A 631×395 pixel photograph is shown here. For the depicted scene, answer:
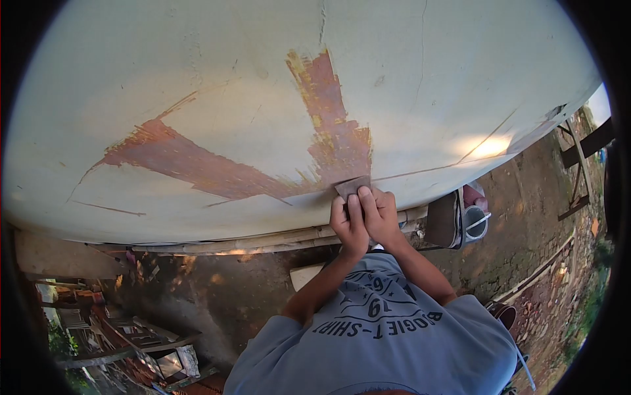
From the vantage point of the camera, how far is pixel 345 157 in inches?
9.07

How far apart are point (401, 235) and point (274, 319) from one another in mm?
313

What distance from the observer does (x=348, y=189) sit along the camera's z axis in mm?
327

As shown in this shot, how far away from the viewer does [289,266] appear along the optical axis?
174.7 centimetres

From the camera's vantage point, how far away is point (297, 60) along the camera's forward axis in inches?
3.45

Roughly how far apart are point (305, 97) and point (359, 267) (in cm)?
50.2

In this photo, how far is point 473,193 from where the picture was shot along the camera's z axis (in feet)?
3.378

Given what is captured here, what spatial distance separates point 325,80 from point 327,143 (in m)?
0.084

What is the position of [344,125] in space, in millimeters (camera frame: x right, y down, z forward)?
(25, -56, 160)

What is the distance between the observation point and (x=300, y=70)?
9.5 cm

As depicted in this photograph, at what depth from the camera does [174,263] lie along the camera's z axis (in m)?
1.967

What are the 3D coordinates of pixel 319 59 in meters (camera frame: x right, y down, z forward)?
(0.003, -0.069, 0.089)

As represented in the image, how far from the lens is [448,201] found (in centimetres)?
77.2

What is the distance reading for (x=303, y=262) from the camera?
1.784m

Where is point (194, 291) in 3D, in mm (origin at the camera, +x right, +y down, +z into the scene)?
(-1382, 1148, 1820)
